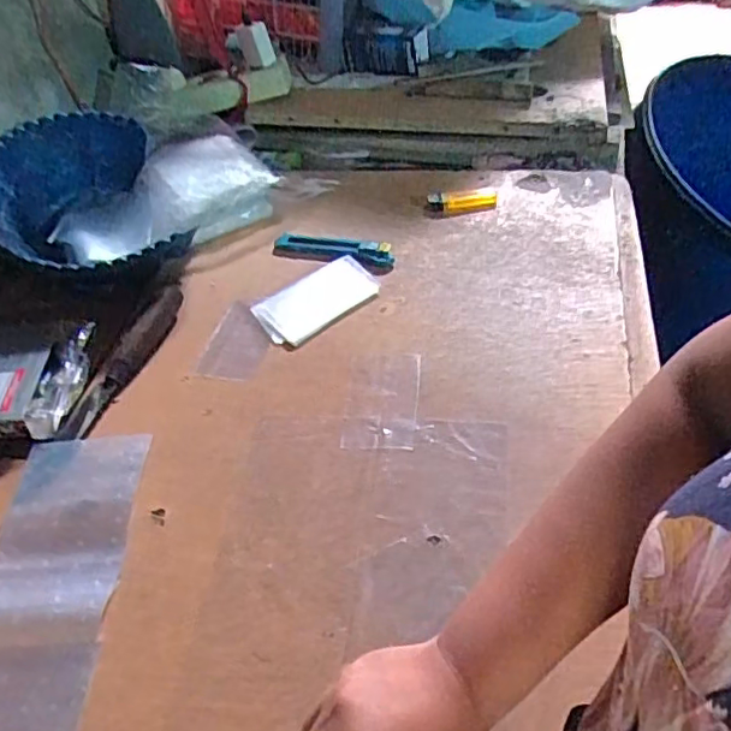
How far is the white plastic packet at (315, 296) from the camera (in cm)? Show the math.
Opposite edges: (266, 333), (364, 268)
Physical span ~ 12.0 cm
Span in pixels = sqrt((364 - 266)**2 + (333 - 268)**2) = 118 px
Focal length ~ 680 px
Depth = focal length * physical span / span in pixels = 680 * 12.0 / 118 = 69.2 cm
